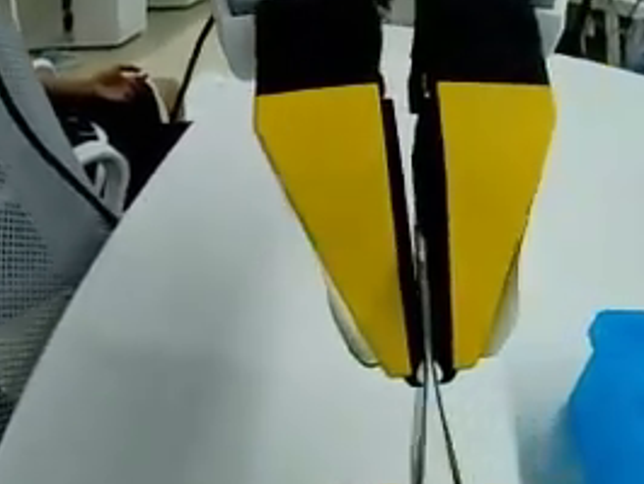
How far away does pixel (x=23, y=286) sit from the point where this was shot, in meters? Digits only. 0.261
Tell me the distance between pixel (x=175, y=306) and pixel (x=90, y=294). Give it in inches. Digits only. 2.0
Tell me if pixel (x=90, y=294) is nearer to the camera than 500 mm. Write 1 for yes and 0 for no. 1
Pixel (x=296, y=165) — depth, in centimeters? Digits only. 8.0
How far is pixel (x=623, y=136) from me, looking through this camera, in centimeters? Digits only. 46.2
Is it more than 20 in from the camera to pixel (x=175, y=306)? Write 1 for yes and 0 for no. 0
